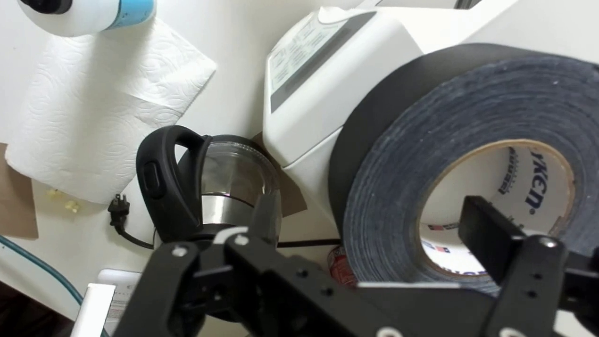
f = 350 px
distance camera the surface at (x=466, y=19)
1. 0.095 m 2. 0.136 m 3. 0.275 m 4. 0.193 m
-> 4.
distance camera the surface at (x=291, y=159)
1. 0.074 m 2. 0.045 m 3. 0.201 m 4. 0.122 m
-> 3.
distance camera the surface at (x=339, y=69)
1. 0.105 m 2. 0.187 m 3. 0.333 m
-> 2.
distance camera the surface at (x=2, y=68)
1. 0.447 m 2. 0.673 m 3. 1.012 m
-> 1.
